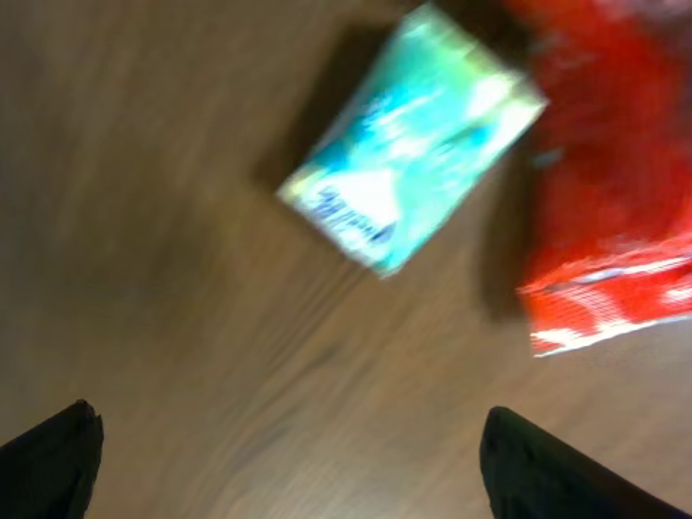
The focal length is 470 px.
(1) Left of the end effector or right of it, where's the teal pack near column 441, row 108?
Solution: right
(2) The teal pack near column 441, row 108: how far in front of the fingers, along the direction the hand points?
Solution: 3.4 in
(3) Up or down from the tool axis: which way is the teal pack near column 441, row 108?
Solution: up
